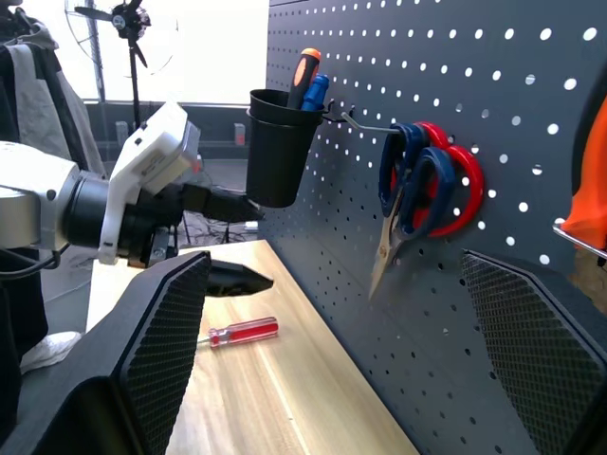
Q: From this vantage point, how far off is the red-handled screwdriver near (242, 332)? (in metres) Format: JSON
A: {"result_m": 0.451}
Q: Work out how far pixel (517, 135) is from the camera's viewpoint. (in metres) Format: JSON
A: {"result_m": 0.223}
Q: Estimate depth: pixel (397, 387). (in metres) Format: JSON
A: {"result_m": 0.367}
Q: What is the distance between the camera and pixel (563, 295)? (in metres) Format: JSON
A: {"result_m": 0.072}
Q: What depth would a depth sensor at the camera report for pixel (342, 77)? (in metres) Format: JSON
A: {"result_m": 0.405}
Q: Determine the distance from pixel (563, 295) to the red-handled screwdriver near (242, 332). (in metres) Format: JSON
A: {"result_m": 0.413}
